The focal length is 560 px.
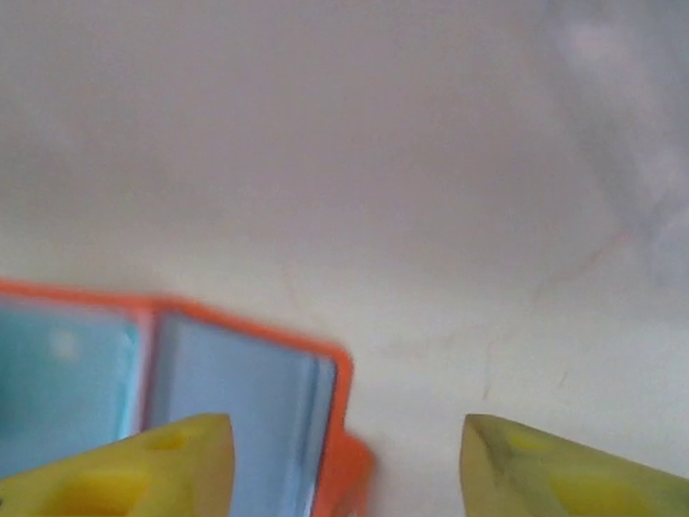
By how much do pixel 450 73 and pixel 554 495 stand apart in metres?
0.135

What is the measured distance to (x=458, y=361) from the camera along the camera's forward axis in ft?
0.601

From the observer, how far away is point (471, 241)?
176 millimetres

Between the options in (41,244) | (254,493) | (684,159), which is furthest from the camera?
(41,244)

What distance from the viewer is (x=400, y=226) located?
183 mm

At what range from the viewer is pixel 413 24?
6.80 inches

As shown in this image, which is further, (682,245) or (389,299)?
(389,299)

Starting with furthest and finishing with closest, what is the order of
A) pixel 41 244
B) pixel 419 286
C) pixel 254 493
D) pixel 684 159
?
pixel 41 244, pixel 254 493, pixel 419 286, pixel 684 159

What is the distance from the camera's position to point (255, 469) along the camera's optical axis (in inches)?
8.29

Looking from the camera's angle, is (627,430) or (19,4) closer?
(627,430)

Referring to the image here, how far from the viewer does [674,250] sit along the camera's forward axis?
0.158m

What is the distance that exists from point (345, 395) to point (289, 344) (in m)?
0.027

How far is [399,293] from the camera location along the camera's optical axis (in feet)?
0.611

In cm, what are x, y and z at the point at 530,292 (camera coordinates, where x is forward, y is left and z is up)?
(17.3, -5.8, -1.0)

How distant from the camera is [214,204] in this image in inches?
8.03

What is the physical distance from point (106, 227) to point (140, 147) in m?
0.036

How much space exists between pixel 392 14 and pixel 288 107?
46 millimetres

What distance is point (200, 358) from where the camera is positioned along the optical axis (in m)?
0.212

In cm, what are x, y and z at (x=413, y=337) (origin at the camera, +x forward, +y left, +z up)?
(18.7, -2.3, -2.6)

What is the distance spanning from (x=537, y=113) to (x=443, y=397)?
96mm

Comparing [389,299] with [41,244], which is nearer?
[389,299]

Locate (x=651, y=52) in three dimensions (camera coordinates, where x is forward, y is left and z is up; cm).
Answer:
(15.3, -8.6, 5.8)

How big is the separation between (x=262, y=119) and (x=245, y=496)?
142mm
